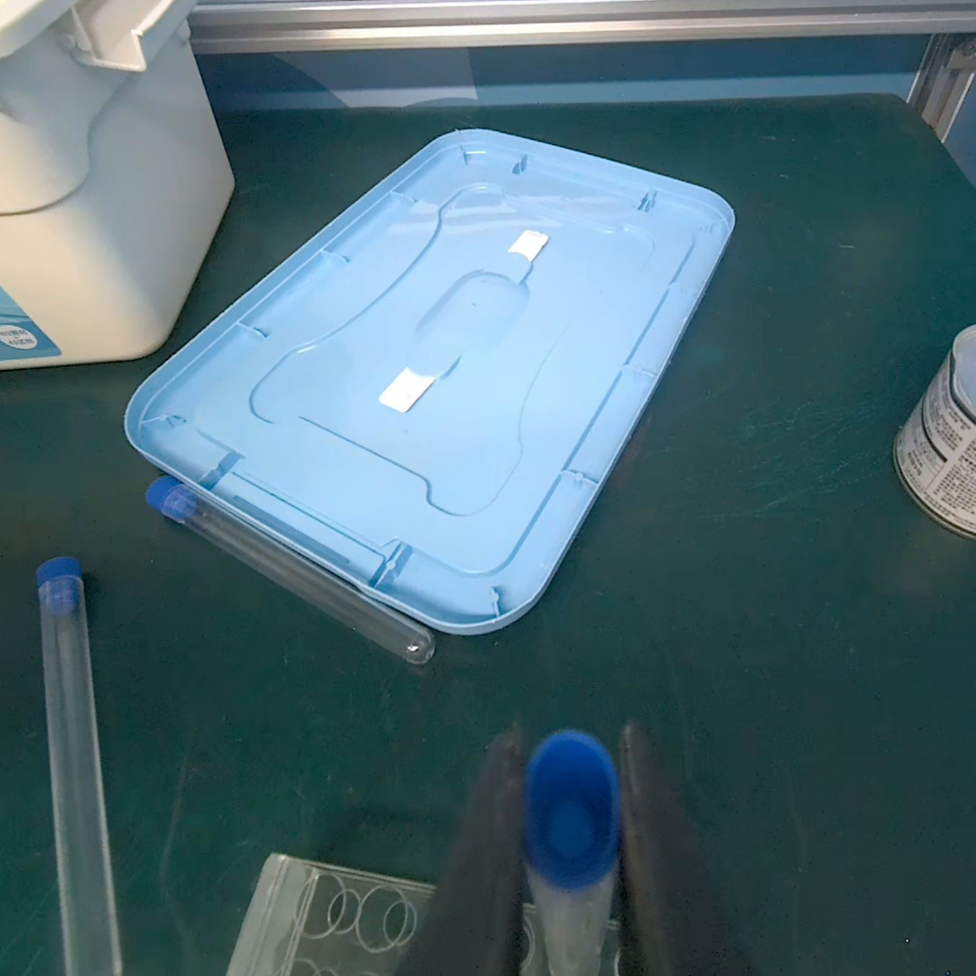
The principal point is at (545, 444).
**Question:** If the gripper's fingertips are the origin and the axes are the camera's (x right, y down, z forward), what are the blue-capped test tube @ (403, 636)'s coordinates in centimetres?
**Answer:** -6.4, 3.9, 16.3

**Question:** I need the 3D location of the blue lid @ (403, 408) in the camera's coordinate frame (x right, y down, z forward). What is it in centimetres?
**Answer:** -8.4, 0.0, 33.3

